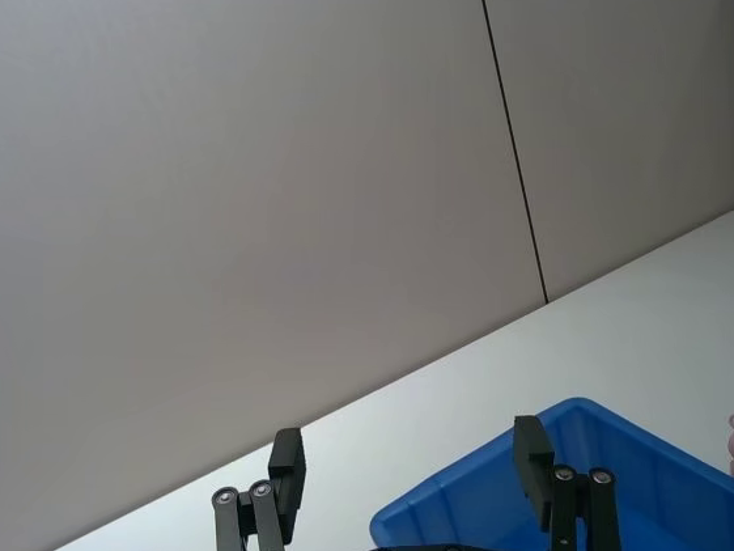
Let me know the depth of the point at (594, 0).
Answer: 0.593 metres
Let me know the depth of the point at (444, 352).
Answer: 0.623 metres
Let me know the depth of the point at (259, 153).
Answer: 0.496 metres
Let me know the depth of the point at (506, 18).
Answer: 0.560 metres
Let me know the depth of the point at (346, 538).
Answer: 0.403 metres
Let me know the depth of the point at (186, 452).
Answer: 0.523 metres
